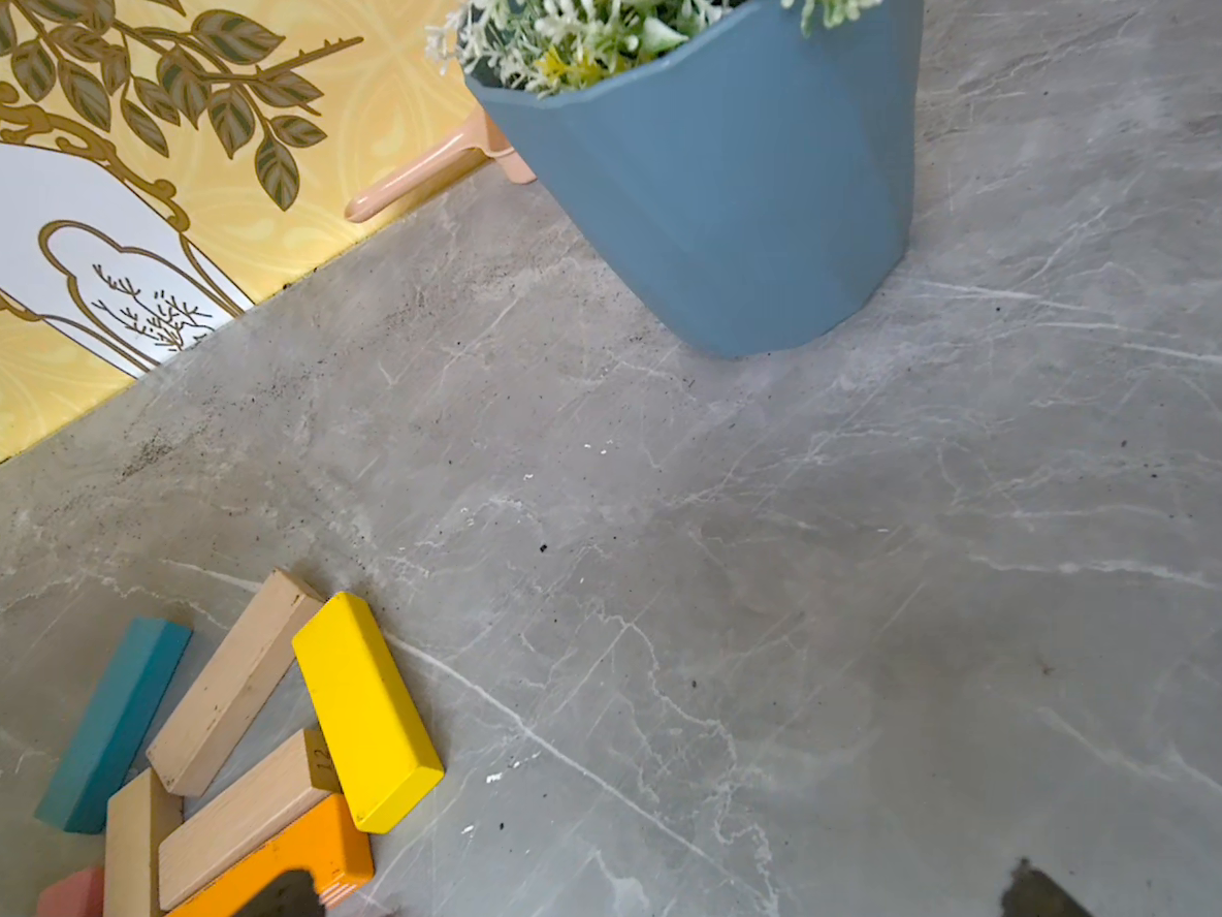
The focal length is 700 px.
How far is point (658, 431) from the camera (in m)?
0.286
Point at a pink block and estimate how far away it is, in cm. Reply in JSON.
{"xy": [75, 897], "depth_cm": 28.7}
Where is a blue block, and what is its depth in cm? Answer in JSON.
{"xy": [136, 677], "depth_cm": 32.9}
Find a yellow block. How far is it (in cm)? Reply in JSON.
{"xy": [385, 759], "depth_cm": 25.0}
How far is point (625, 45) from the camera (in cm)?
17.1
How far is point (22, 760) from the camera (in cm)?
36.3
